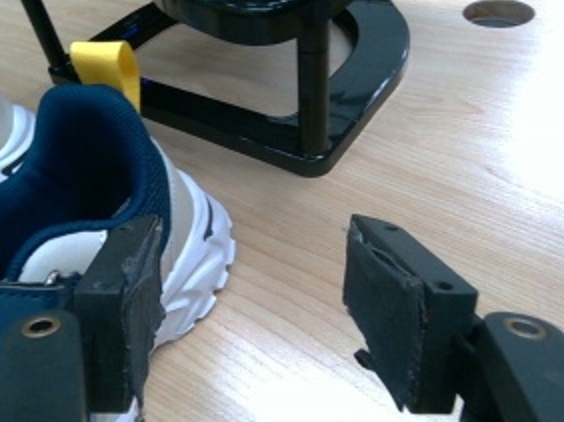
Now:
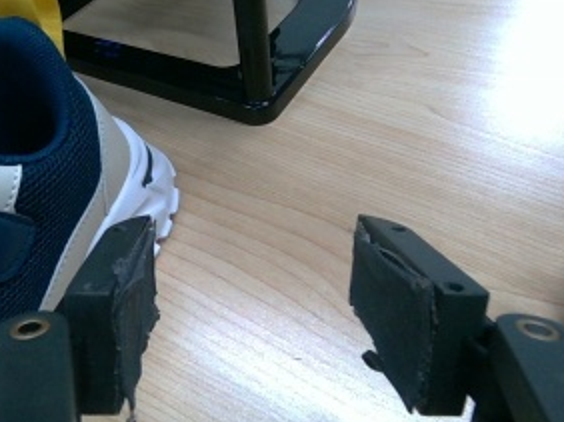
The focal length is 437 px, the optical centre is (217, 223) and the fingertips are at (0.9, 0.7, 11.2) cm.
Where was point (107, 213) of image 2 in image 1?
[172, 268]
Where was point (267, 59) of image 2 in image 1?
[325, 114]
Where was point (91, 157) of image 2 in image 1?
[163, 217]
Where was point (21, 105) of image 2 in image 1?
[98, 163]
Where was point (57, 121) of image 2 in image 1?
[135, 184]
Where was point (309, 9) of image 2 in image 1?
[362, 60]
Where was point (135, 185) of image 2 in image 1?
[197, 239]
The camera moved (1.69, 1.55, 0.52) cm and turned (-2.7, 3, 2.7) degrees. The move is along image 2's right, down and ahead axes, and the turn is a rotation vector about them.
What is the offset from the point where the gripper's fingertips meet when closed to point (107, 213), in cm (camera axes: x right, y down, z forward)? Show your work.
Match in image 1: (172, 268)
Lens distortion: small
Without the rotation = (172, 268) rotated by (2.7, -3, -2.7) degrees = (151, 250)
Shift in x = 151 - 107 = 44 px
Pixels from centre = 151 - 217 = -66 px
Depth = (focal length * move right - pixels from centre * move ahead) / shift = (437 * 1.69 - (-66) * 0.52) / 44 = (738.53 - (-34.32)) / 44 = 772.85 / 44 = 17.6 cm
Right of the camera = (x - centre x) * depth / focal length = (107 - 217) * 17.6 / 437 = -4.4 cm
Down from the camera = (y - centre y) * depth / focal length = (213 - 223) * 17.6 / 437 = -0.4 cm
From the fingertips = (right, down, depth) - fingertips = (-4.4, -0.4, 17.6) - (0.9, 0.7, 11.2) = (-5.3, -1.1, 6.4) cm
If I closed now, would that point be between the fingertips? no
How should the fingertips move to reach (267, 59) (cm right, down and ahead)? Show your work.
Match in image 1: (325, 114)
Lens distortion: small
Without the rotation = (325, 114) rotated by (2.7, -3, -2.7) degrees = (297, 89)
Shift in x = 297 - 267 = 30 px
Pixels from centre = 297 - 217 = 80 px
Depth = (focal length * move right - pixels from centre * move ahead) / shift = (437 * 1.69 - 80 * 0.52) / 30 = (738.53 - 41.6) / 30 = 696.93 / 30 = 23.2 cm
Right of the camera = (x - centre x) * depth / focal length = (267 - 217) * 23.2 / 437 = 2.7 cm
Down from the camera = (y - centre y) * depth / focal length = (59 - 223) * 23.2 / 437 = -8.7 cm
From the fingertips = (right, down, depth) - fingertips = (2.7, -8.7, 23.2) - (0.9, 0.7, 11.2) = (1.8, -9.4, 12.0) cm
If I closed now, would that point be between the fingertips? no
